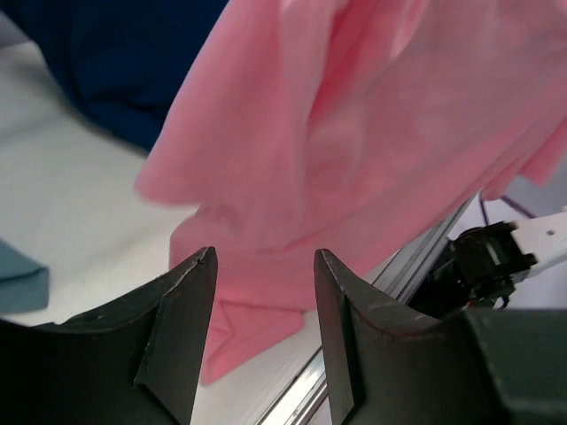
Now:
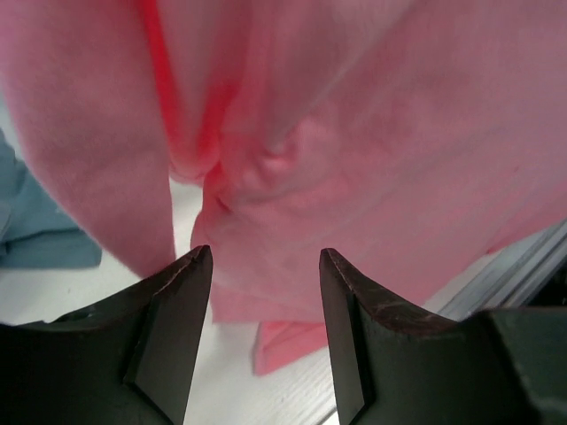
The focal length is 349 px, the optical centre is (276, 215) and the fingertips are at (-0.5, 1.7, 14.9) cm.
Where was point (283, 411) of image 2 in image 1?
[228, 414]
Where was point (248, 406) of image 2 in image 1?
[198, 414]
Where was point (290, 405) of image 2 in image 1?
[233, 409]
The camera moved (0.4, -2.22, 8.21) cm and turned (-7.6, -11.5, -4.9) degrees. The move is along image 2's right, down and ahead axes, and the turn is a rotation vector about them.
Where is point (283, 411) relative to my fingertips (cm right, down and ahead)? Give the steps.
Same point in image 1: (228, 414)
Lens distortion: small
With the camera's turn undone = (228, 414) rotated by (7.6, 11.5, 4.9) degrees = (285, 353)
Shift in y = 353 − 411 = -58 px
Pixels from centre = 353 − 215 = 138 px
Depth = (focal length × move down − pixels from centre × move ahead) / shift = (349 × (-2.22) − 138 × 8.21) / (-58) = (-774.78 − 1132.98) / (-58) = -1907.76 / (-58) = 32.9 cm
Right of the camera ≈ 0.7 cm
Down from the camera ≈ 18.7 cm
Offset = (right, down, depth) − fingertips = (0.7, 18.7, 32.9) − (-0.5, 1.7, 14.9) = (1.2, 17.0, 18.0) cm
Between the fingers? no
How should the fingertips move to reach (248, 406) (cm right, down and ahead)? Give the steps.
Same point in image 1: (198, 414)
Lens distortion: small
With the camera's turn undone = (198, 414) rotated by (7.6, 11.5, 4.9) degrees = (259, 349)
Shift in y = 349 − 406 = -57 px
Pixels from centre = 349 − 215 = 134 px
Depth = (focal length × move down − pixels from centre × move ahead) / shift = (349 × (-2.22) − 134 × 8.21) / (-57) = (-774.78 − 1100.14) / (-57) = -1874.92 / (-57) = 32.9 cm
Right of the camera ≈ -2.7 cm
Down from the camera ≈ 18.2 cm
Offset = (right, down, depth) − fingertips = (-2.7, 18.2, 32.9) − (-0.5, 1.7, 14.9) = (-2.2, 16.5, 18.0) cm
Between the fingers? no
